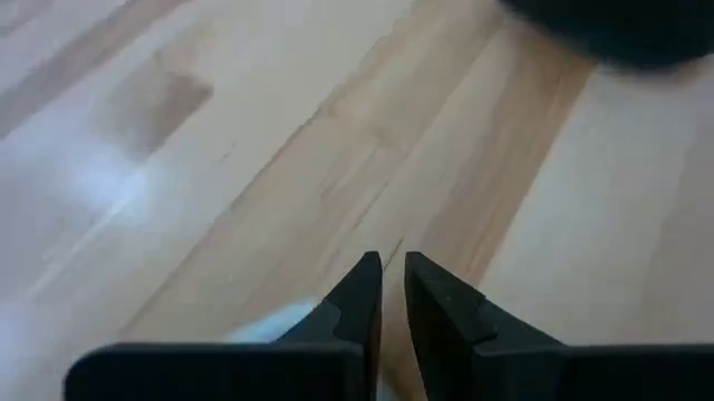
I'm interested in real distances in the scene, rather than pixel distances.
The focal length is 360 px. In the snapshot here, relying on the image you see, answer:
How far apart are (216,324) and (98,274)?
0.165 feet

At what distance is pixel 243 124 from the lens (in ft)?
0.522

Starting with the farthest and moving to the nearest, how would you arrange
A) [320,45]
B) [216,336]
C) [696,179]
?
[320,45] → [696,179] → [216,336]

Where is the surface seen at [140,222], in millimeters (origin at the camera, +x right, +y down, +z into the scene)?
(-85, 7, 139)

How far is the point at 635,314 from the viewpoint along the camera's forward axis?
11.9 cm

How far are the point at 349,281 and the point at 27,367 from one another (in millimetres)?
118

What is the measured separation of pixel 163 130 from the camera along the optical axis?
0.159 meters

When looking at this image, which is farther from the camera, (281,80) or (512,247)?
(281,80)

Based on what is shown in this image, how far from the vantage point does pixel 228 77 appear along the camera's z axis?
17.2cm

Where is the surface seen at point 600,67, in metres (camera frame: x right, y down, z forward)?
(0.113, -0.064, 0.168)

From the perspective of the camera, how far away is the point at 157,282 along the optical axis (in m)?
0.129

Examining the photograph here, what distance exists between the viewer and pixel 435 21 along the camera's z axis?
18.5 centimetres

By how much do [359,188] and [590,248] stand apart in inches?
3.44

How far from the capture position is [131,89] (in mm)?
170

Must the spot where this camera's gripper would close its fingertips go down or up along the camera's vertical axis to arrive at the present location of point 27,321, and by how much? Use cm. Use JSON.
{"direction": "down", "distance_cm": 2.1}

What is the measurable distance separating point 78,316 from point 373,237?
106 mm

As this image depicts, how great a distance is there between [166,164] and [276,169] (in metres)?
0.047

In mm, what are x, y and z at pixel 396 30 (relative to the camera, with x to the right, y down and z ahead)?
(19, -88, 182)

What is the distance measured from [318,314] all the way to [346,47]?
148 mm

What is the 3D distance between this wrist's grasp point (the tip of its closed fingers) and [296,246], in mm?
41

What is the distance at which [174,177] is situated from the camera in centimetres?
14.8

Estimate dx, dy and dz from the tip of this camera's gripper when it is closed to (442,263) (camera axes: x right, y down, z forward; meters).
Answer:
(0.019, 0.002, 0.019)

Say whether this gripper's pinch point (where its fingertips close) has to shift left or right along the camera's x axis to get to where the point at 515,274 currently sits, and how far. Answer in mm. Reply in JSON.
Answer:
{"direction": "right", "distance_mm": 45}

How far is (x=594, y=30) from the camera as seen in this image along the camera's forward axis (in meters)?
0.161

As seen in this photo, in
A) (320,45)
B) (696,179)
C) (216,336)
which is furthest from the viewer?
(320,45)

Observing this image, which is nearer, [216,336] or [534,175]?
[216,336]

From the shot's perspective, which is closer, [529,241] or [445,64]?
[529,241]
